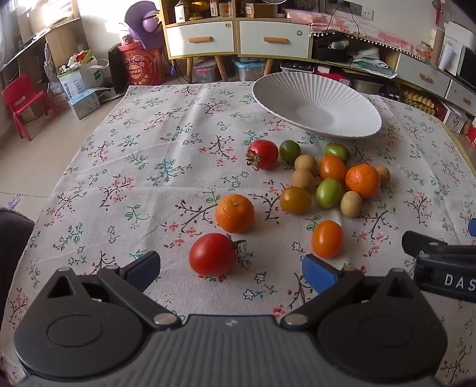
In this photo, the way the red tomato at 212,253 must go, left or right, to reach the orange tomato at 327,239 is right.
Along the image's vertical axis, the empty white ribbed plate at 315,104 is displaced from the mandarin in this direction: up.
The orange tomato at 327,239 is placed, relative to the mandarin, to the right in this shot.
